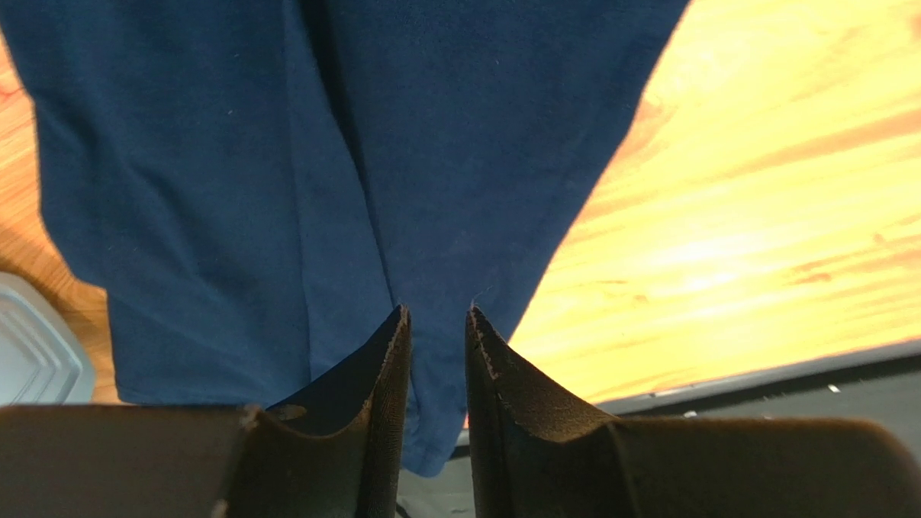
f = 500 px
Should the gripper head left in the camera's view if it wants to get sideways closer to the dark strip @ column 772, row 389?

no

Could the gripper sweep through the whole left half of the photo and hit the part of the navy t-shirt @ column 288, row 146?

yes

